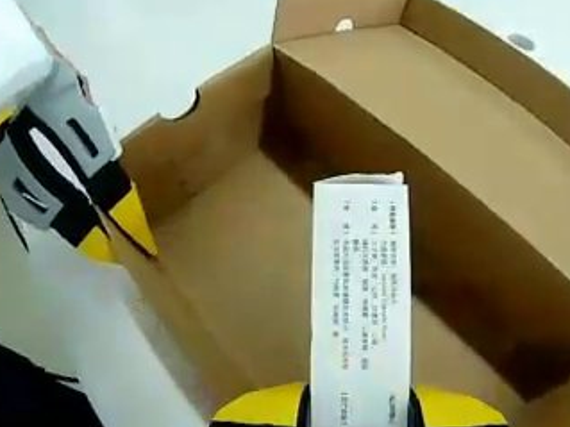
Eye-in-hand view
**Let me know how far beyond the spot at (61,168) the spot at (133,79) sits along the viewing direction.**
About 70 millimeters.

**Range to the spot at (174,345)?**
About 246 millimeters.

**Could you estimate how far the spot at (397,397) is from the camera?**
About 91 millimeters.

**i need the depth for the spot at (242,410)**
About 88 millimeters.

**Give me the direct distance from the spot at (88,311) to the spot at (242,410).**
About 229 millimeters.

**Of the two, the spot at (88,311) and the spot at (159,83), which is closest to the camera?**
The spot at (88,311).

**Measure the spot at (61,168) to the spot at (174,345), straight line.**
About 216 millimeters.

